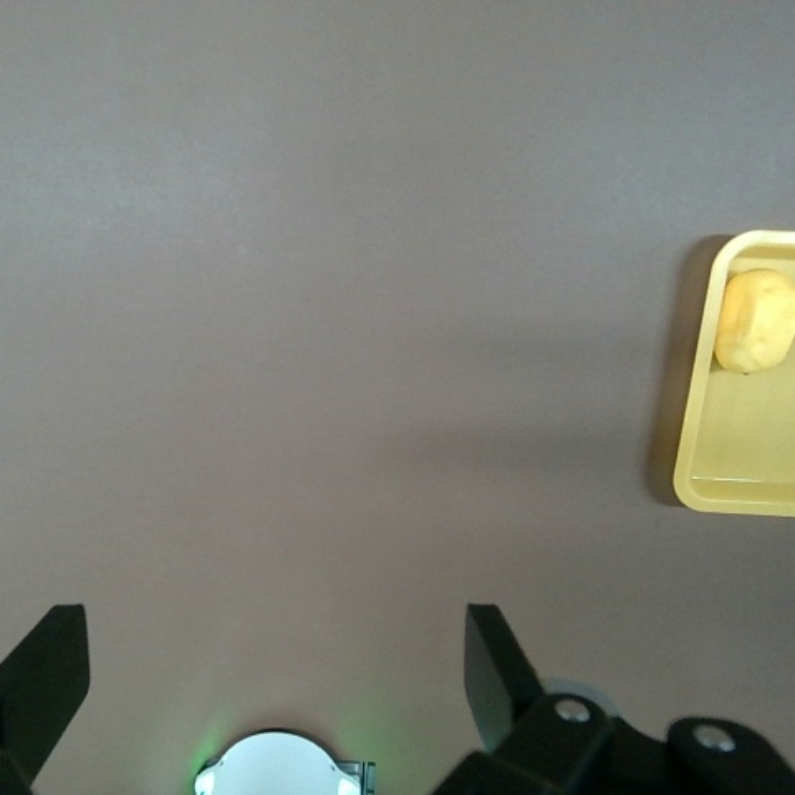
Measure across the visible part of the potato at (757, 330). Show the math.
Physical size ≈ 9.0 cm
Edge pixels: (749, 371), (769, 270)
Apparent size = √((769 − 749)² + (371 − 270)²) = 103 px
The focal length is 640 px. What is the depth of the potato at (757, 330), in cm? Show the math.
Depth = focal length × physical size ÷ apparent size = 640 × 9.0 ÷ 103 = 55.9 cm
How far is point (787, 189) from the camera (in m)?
0.567
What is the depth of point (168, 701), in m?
0.711
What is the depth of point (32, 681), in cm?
12.2
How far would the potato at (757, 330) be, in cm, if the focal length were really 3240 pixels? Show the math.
Depth = focal length × physical size ÷ apparent size = 3240 × 9.0 ÷ 103 = 283.1 cm
